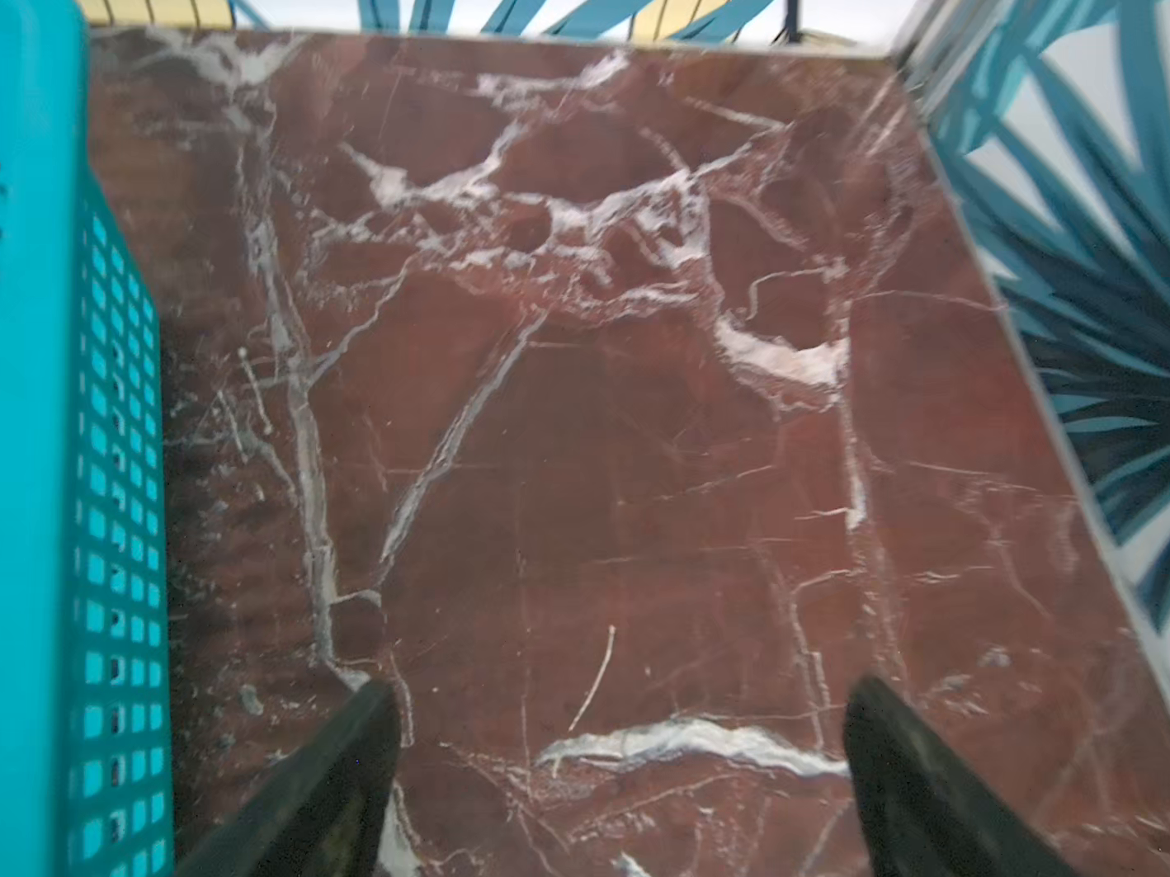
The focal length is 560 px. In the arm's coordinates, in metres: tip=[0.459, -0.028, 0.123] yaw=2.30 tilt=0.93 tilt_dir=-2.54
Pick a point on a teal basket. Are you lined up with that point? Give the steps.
Teal basket: pixel (2, 493)
Going straight down, the gripper lands at: (570, 691)
Offset right in the image: about -0.111 m
Offset up in the image: about 0.031 m
Image right, in the arm's axes = (cos(yaw), sin(yaw)) = (cos(2.30), sin(2.30)) = (-0.666, 0.746)
Image up, in the arm's axes = (-sin(yaw), cos(yaw)) = (-0.746, -0.666)
Move = offset right * image right + offset up * image up = -0.111 * (-0.666, 0.746) + 0.031 * (-0.746, -0.666) = (0.051, -0.103) m
New position = tip + move = (0.459, -0.028) + (0.051, -0.103) = (0.510, -0.131) m
Length of the move = sqrt(0.051^2 + (-0.103)^2) = 0.115 m
Lined up (within 0.02 m)? 0.115 >= 0.02, so no
